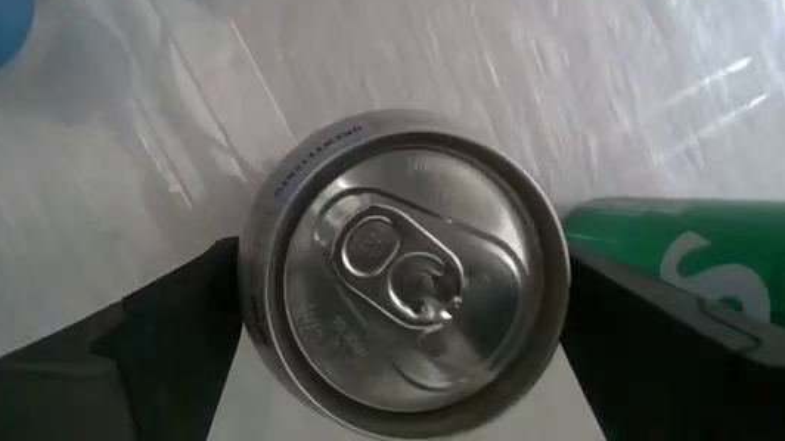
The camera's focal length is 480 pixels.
Fingertips: closer than 4.5 cm to the green can seen at 700,264?
no

How far is the silver-topped can seen at 413,272 from the end of the gripper fingers?
2.2 cm

